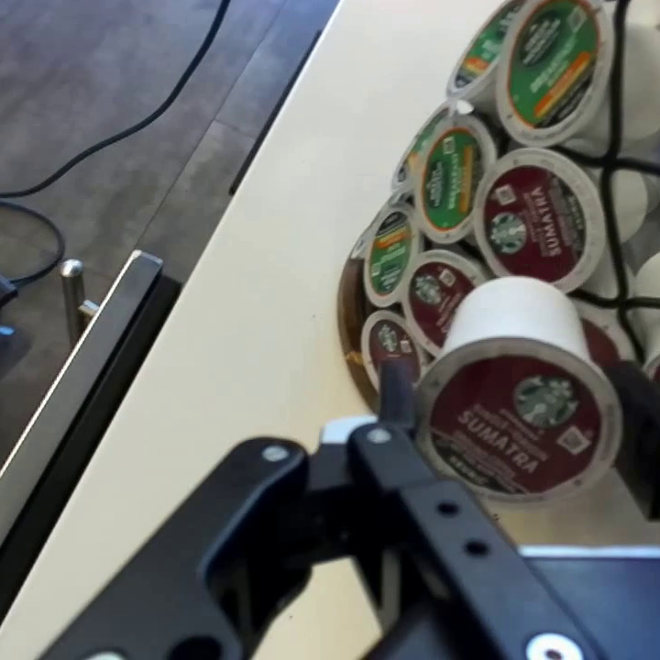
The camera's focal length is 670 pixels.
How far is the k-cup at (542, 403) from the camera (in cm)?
15.2
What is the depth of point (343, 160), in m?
0.435
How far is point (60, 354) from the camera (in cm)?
121.2
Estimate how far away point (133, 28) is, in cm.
146.7
